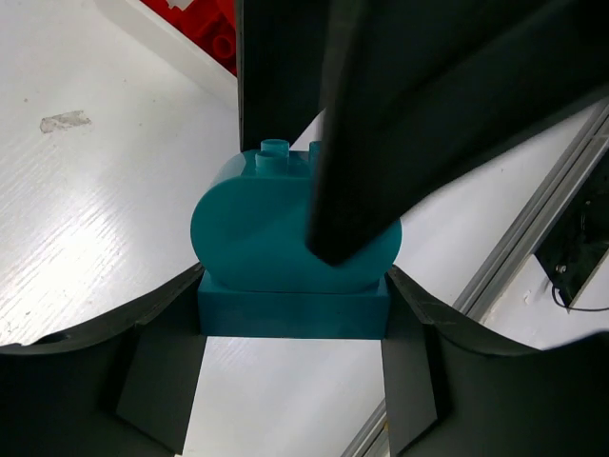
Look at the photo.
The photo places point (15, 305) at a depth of 25.6 cm.
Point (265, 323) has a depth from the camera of 12.7 cm.
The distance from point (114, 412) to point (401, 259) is 33.5 cm.
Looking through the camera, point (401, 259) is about 38.0 cm away.
